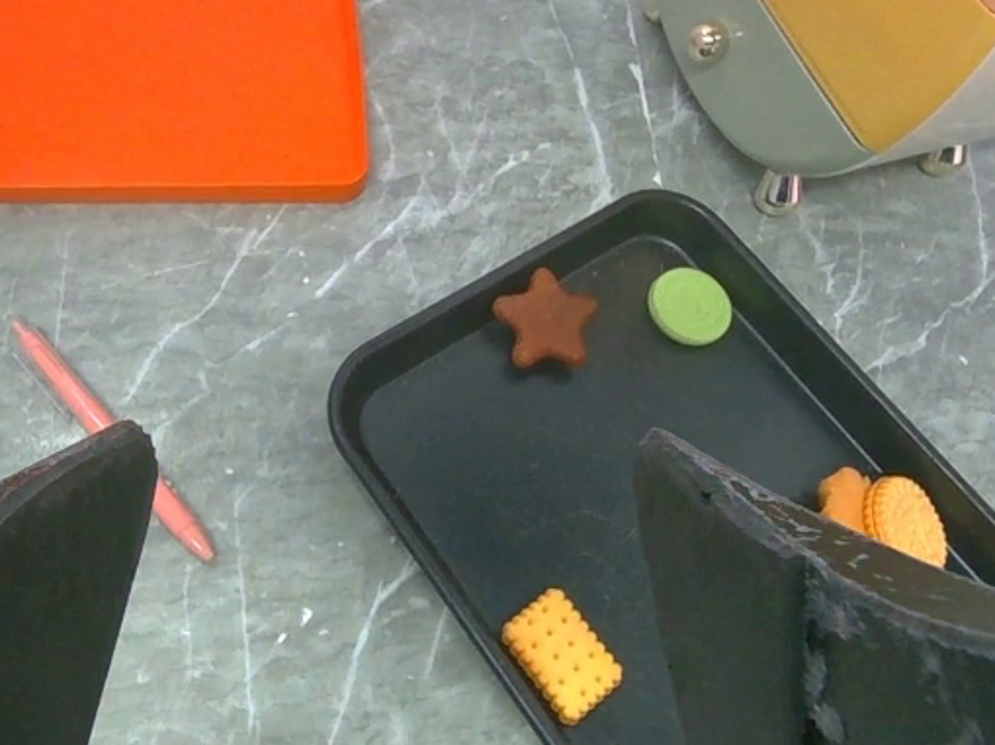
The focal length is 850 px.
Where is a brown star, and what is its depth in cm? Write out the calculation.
Location: (550, 313)
Endpoints: (502, 320), (595, 314)
Apparent size = √((595 − 502)² + (320 − 314)²) = 93 px
Actual size ≈ 4.7 cm
Distance = focal length × actual size / apparent size = 850 × 4.7 / 93 = 43.0 cm
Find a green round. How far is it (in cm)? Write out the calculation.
Location: (687, 300)
Endpoints: (672, 271), (708, 343)
Apparent size = √((708 − 672)² + (343 − 271)²) = 80 px
Actual size ≈ 4.2 cm
Distance = focal length × actual size / apparent size = 850 × 4.2 / 80 = 44.6 cm
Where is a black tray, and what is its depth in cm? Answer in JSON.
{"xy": [485, 450], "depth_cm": 39.8}
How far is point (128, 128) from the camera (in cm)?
45.0
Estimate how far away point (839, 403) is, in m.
0.428
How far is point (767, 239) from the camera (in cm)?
48.0
